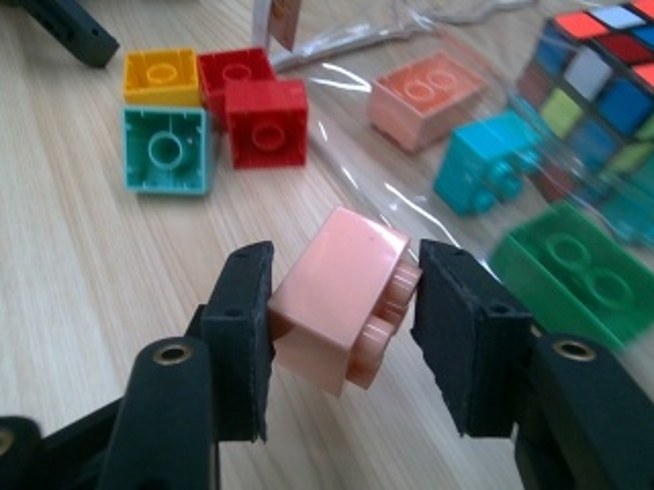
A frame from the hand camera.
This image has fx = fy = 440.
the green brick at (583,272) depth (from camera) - 14.4 cm
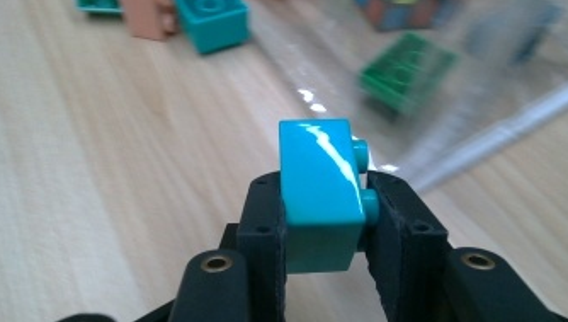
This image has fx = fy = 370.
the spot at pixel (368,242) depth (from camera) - 9.2 cm
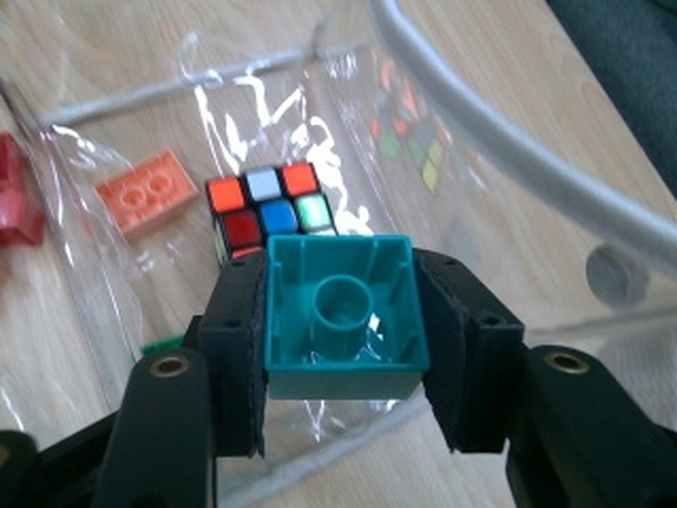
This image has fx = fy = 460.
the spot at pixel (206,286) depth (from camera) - 25.9 cm
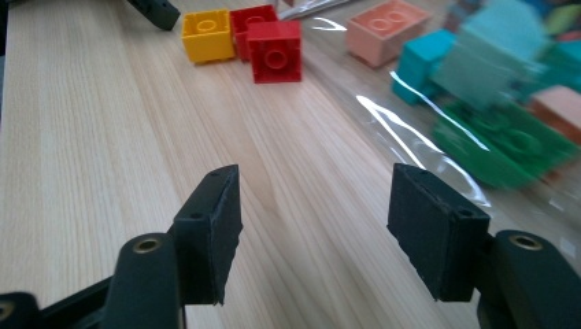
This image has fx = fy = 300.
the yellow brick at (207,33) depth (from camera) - 19.1 cm
